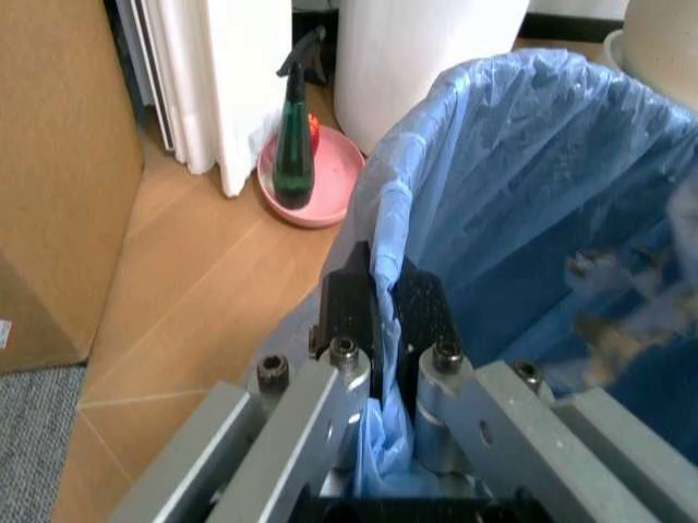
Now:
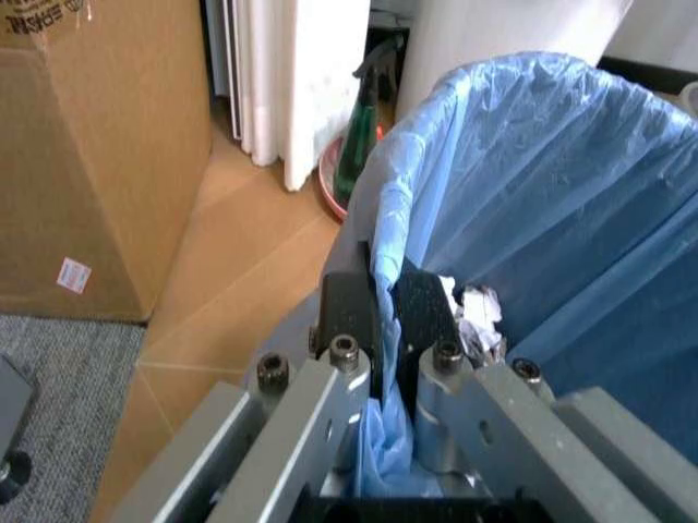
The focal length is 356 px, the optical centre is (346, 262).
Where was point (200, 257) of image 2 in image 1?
[139, 282]
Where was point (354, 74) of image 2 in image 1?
[278, 73]
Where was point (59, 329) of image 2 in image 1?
out of view
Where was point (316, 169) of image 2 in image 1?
[255, 171]
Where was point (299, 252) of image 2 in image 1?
[243, 259]
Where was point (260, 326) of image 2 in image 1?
[207, 342]
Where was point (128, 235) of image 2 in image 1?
[49, 280]
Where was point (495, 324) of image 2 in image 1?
hidden
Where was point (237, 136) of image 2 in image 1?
[169, 147]
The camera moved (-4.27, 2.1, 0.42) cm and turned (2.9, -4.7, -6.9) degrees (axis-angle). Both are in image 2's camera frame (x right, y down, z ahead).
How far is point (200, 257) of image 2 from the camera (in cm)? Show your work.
Match in image 1: (139, 282)
Lens distortion: small
Without the rotation = (139, 282) rotated by (-2.9, 4.7, 6.9) degrees = (174, 277)
Shift in x = 174 - 200 = -26 px
Pixels from centre = 174 - 346 = -172 px
Depth = (focal length * move right - pixels from centre * move ahead) / shift = (356 * (-4.27) - (-172) * 0.42) / (-26) = (-1520.12 - (-72.24)) / (-26) = -1447.88 / (-26) = 55.7 cm
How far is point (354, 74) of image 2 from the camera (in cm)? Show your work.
Match in image 1: (278, 73)
Lens distortion: small, but non-square pixels can throw off triangulation
Estimated depth ≈ 52.2 cm
